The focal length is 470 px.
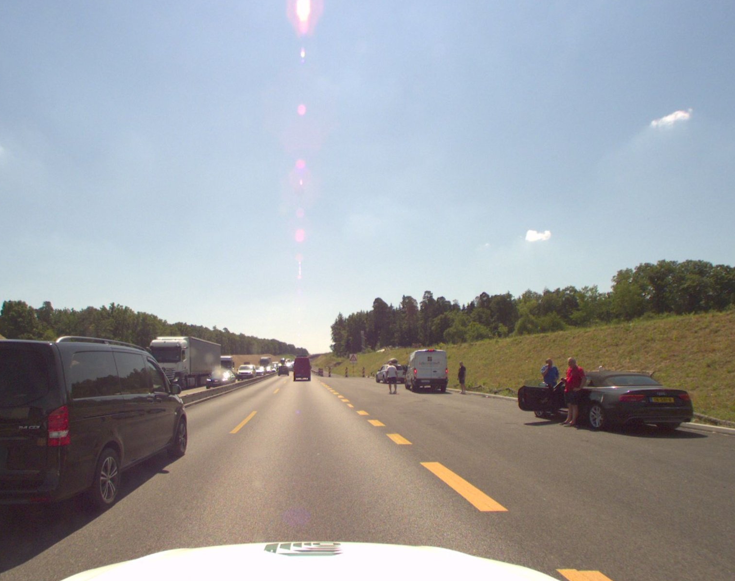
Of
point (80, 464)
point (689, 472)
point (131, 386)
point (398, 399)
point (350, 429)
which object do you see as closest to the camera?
point (80, 464)

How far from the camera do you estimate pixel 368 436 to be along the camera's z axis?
1024cm

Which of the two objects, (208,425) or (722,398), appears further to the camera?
(722,398)

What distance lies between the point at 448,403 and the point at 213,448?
1307 cm

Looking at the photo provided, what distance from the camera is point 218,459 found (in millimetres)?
7347

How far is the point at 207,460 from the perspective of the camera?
7.28m

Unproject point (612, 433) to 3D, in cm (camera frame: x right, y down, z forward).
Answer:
(537, 320, 1108)

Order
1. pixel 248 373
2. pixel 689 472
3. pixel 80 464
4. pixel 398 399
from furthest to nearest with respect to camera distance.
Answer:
pixel 248 373 → pixel 398 399 → pixel 689 472 → pixel 80 464

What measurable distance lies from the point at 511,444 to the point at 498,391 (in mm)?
17139

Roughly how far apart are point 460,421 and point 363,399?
373 inches

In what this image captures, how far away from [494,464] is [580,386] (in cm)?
621

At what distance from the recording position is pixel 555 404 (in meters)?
13.9

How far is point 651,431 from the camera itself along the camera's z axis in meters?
11.5

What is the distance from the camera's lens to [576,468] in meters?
7.23

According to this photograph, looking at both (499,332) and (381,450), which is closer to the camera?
(381,450)

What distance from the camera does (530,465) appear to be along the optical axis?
733cm

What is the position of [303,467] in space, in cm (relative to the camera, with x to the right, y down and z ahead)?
(-100, 266, 679)

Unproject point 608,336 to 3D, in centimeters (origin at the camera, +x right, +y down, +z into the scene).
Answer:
(1115, 232, 2425)

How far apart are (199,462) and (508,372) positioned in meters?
24.5

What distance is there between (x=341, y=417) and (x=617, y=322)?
19496 mm

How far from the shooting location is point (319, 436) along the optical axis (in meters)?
10.2

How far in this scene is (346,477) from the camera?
6266 millimetres

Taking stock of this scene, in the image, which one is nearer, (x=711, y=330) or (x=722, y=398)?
(x=722, y=398)
